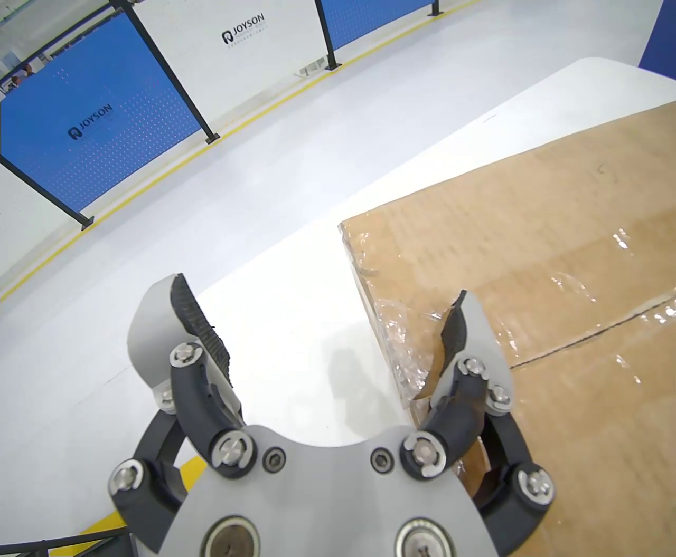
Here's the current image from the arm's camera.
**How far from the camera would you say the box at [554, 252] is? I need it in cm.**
11.8 cm

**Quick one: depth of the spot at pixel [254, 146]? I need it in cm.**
201.6 cm

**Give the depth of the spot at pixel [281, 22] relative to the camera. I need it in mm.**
2037 mm

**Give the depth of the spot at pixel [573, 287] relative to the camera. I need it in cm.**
10.7 cm

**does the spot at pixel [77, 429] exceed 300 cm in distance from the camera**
no

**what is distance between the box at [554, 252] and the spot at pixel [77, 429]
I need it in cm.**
182.1 cm

